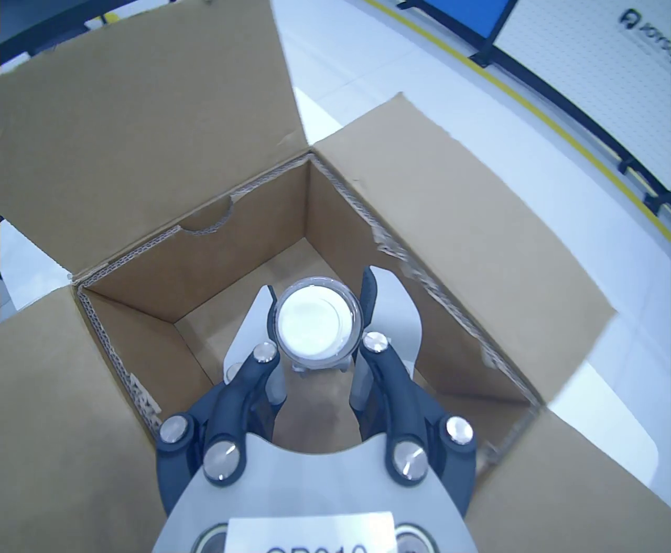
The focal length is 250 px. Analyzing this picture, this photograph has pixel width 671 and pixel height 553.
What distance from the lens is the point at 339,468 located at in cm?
5.6

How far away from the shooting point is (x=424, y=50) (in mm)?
1622

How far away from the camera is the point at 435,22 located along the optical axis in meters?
1.757

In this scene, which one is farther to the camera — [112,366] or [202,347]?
[202,347]

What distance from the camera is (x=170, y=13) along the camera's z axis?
13.7 cm

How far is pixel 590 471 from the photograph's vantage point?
0.147m

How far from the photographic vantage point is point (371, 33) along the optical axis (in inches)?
63.83

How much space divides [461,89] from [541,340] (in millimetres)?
1932

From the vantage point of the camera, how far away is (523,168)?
1371mm

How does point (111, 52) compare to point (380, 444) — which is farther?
point (111, 52)

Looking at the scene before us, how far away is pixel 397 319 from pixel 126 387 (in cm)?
17.7

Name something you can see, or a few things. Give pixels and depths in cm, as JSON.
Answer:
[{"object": "white-lidded jar", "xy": [320, 325], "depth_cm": 9.5}]

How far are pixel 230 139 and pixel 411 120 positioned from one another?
18.2 cm

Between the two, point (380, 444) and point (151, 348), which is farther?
point (151, 348)

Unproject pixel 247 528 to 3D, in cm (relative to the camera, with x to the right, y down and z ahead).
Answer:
(-1.5, 4.8, 4.5)

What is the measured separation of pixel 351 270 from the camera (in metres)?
0.316

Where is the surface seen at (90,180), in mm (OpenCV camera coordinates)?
(-154, -60, 156)

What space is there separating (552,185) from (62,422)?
1968 mm
